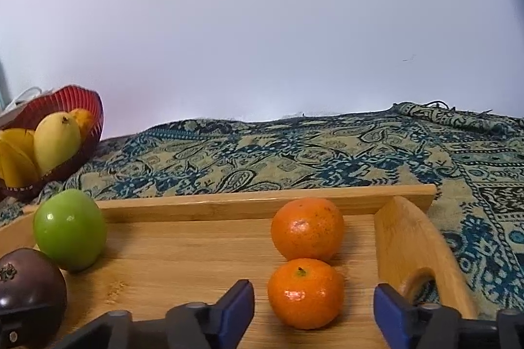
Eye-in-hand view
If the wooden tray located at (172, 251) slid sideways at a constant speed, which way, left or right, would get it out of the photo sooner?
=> left
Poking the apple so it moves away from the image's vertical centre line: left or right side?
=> right
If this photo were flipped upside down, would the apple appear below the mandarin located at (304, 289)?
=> yes
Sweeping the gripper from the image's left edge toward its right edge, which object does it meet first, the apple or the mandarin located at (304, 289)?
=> the apple
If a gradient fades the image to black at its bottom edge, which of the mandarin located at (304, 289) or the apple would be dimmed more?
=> the mandarin
